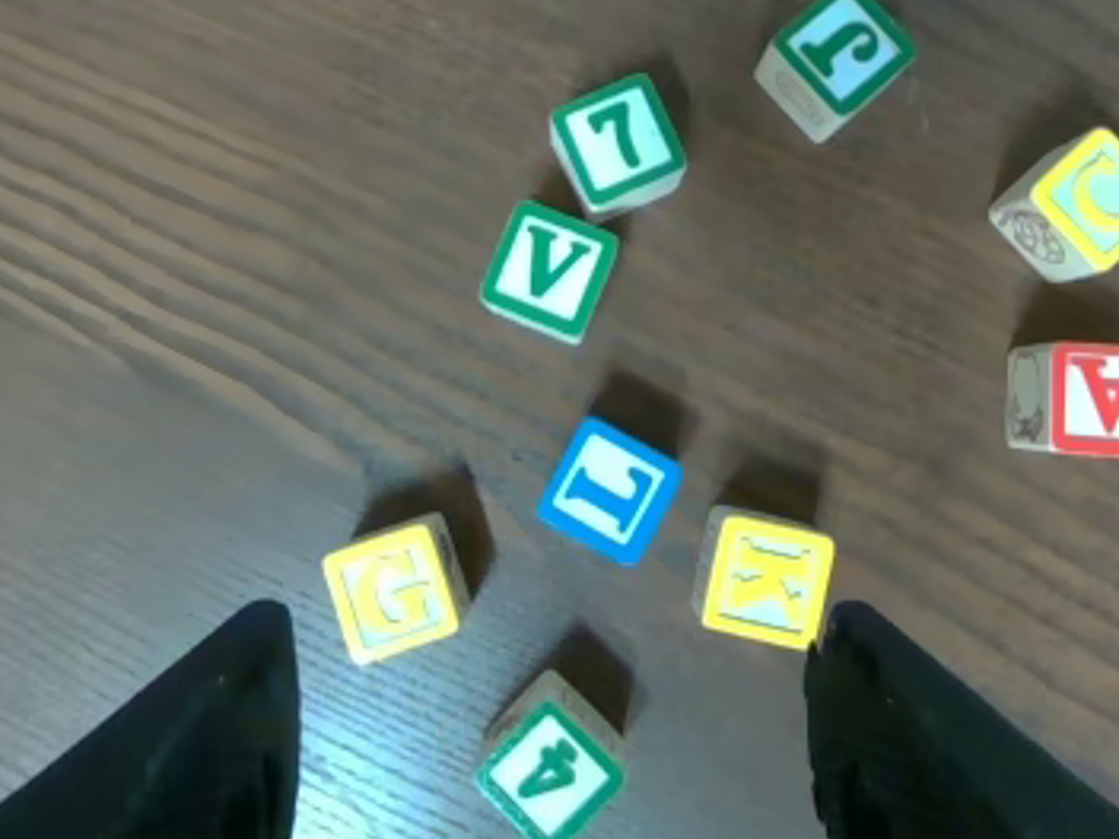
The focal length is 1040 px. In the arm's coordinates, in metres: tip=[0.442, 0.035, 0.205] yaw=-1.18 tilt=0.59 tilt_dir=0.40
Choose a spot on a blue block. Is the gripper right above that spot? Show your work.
Blue block: pixel (611, 487)
Going straight down, the gripper lands at: (545, 514)
Error right in the picture: about 0.018 m
Error up in the picture: about 0.007 m
Picture right, in the arm's axes = (cos(yaw), sin(yaw)) = (cos(-1.18), sin(-1.18)) = (0.381, -0.925)
Picture up, in the arm's axes = (-sin(yaw), cos(yaw)) = (0.925, 0.381)
Move = error right * picture right + error up * picture up = 0.018 * (0.381, -0.925) + 0.007 * (0.925, 0.381) = (0.013, -0.014) m
New position = tip + move = (0.442, 0.035) + (0.013, -0.014) = (0.455, 0.021) m
Distance to move = sqrt(0.013^2 + (-0.014)^2) = 0.019 m
Lined up (within 0.02 m)? 0.019 < 0.02, so yes
